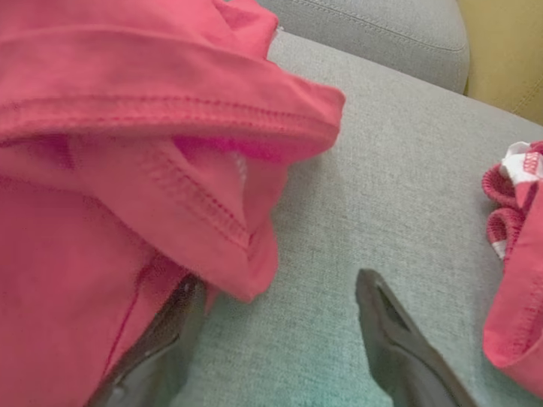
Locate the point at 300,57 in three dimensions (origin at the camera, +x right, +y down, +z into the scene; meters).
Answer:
(0.021, -0.103, 0.277)

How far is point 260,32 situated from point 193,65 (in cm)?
11.1

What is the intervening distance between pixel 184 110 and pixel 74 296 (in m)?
0.052

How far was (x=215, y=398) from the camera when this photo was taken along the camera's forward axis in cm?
10.8

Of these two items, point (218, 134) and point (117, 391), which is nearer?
point (117, 391)

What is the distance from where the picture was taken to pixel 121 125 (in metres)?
0.073

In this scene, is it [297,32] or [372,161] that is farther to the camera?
[297,32]

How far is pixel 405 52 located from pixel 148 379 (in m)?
0.517

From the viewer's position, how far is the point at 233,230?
0.094m

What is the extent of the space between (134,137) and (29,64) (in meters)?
0.021

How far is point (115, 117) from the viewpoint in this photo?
7.2 cm

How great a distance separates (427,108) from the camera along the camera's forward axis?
27.6cm

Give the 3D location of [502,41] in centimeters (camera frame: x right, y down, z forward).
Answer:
(30.6, -21.4, 50.9)

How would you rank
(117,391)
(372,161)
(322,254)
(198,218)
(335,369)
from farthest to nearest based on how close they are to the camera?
1. (372,161)
2. (322,254)
3. (335,369)
4. (198,218)
5. (117,391)

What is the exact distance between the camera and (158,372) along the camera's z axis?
71 millimetres

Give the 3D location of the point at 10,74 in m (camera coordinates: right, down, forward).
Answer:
(-0.046, -0.023, 0.068)

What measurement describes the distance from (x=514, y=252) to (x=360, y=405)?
85mm

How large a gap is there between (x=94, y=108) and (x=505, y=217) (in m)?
0.179

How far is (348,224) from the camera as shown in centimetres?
16.7

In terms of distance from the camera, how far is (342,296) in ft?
0.466

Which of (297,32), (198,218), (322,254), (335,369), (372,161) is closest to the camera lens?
(198,218)

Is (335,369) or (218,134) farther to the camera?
(335,369)

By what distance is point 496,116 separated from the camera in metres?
0.315
